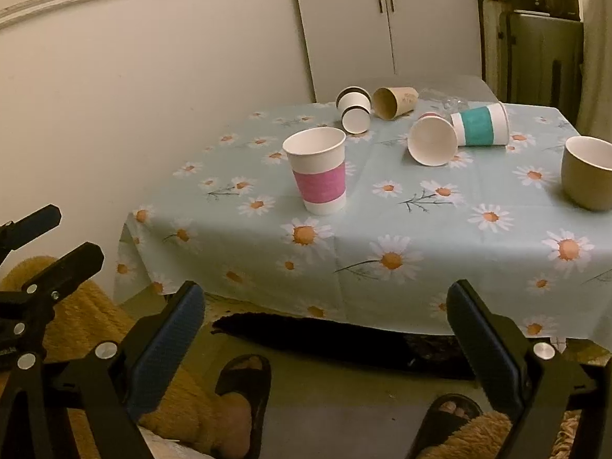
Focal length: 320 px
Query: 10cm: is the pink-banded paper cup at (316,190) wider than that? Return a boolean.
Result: false
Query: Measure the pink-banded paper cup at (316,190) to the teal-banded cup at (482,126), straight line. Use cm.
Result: 28.4cm
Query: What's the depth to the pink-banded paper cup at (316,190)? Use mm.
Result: 371mm
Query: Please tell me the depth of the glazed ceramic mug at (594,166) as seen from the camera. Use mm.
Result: 265mm
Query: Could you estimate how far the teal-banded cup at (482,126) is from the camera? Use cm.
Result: 44.5cm
